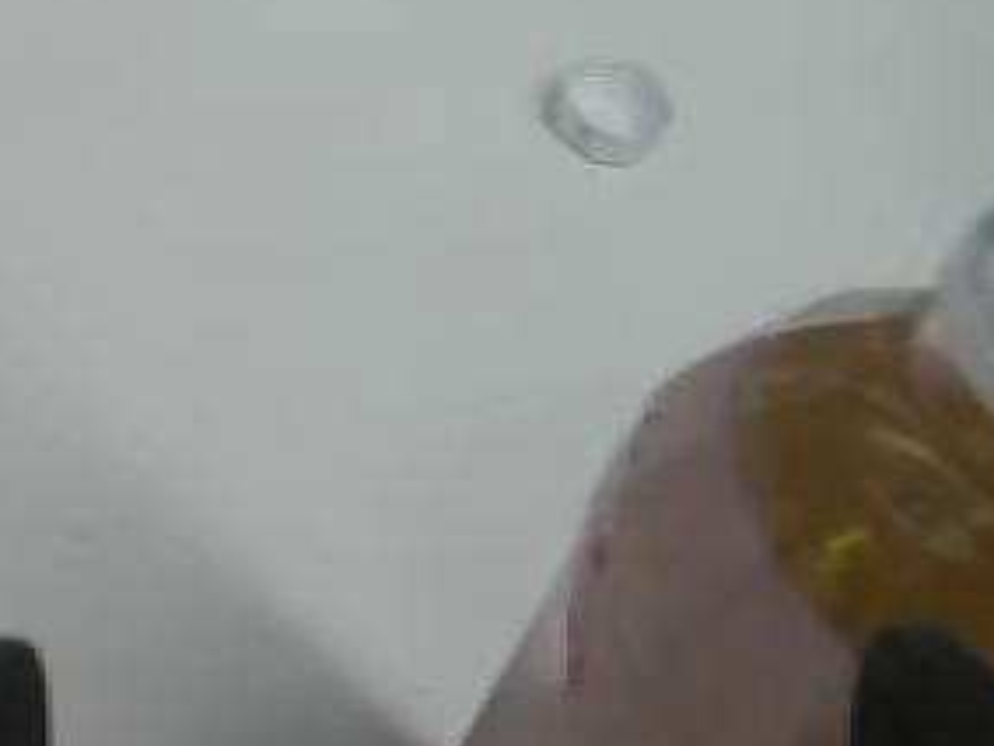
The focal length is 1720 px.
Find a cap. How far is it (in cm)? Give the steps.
Location: (607, 110)
Edge pixels: (540, 113), (670, 113)
Size in pixels = 670 − 540 = 130 px
True size ≈ 3.6 cm
Depth = focal length × true size / size in pixels = 1720 × 3.6 / 130 = 47.6 cm
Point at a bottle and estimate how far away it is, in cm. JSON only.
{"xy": [771, 625], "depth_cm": 16.6}
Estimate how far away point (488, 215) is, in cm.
42.4
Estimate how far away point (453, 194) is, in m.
0.426
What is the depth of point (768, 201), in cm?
45.1
